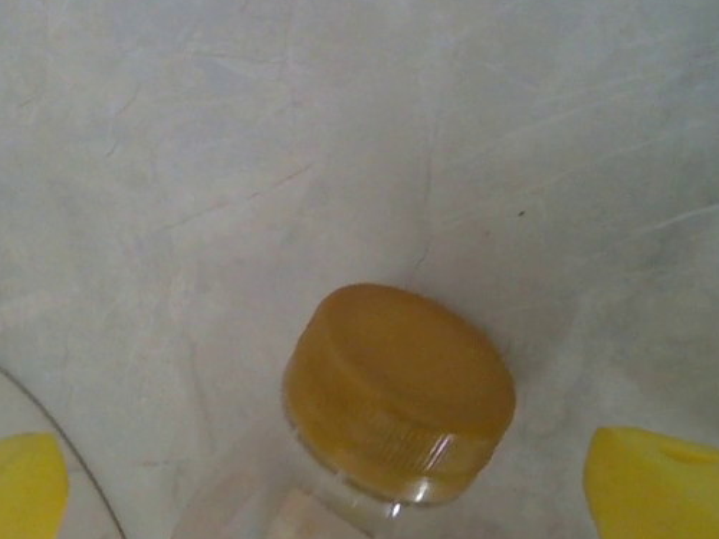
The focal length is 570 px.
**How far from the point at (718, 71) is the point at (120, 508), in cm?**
25.9

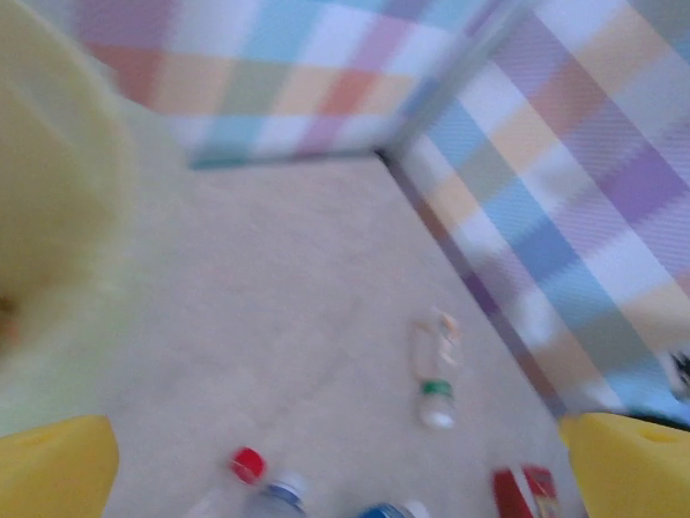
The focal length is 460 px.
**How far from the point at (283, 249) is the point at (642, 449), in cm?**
57.4

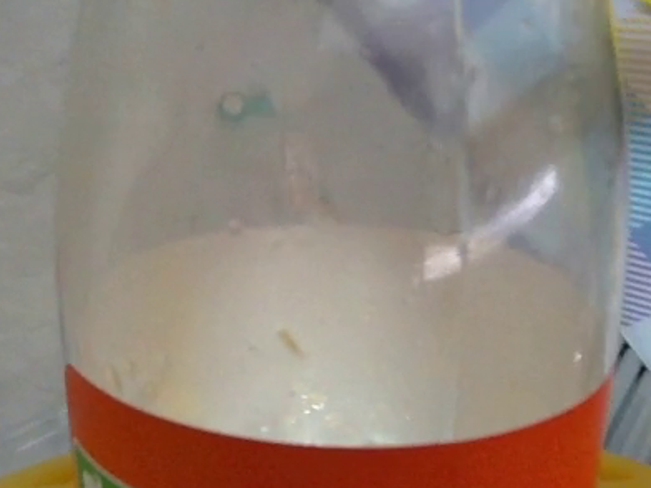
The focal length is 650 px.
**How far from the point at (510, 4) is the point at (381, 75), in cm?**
1.5

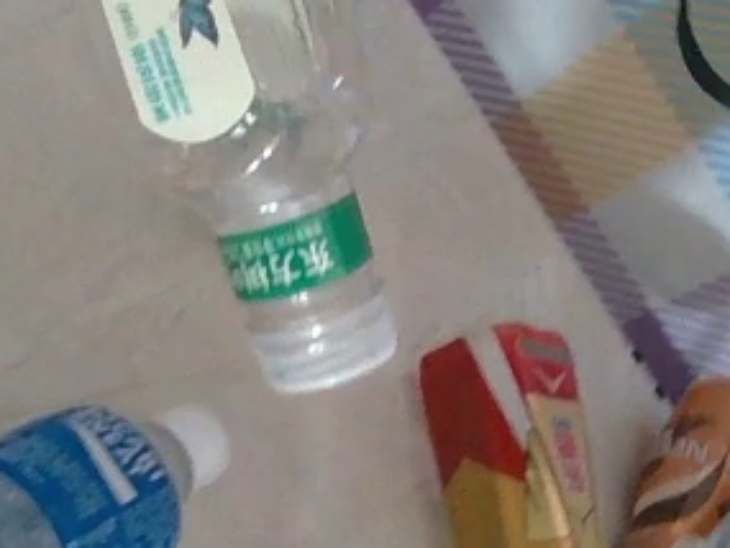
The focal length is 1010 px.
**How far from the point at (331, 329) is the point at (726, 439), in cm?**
40.3

